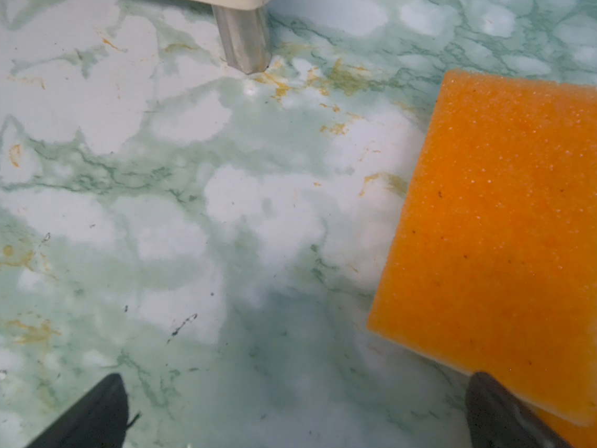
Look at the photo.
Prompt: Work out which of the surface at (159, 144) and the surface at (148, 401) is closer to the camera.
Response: the surface at (148, 401)

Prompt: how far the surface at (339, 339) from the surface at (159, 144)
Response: 4.7 in

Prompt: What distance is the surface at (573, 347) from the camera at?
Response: 4.5 in

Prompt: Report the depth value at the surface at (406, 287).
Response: 5.2 in

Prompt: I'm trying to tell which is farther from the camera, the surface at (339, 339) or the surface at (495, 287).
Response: the surface at (339, 339)

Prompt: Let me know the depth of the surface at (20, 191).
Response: 6.5 in

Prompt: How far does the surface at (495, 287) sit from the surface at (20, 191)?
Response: 8.2 in

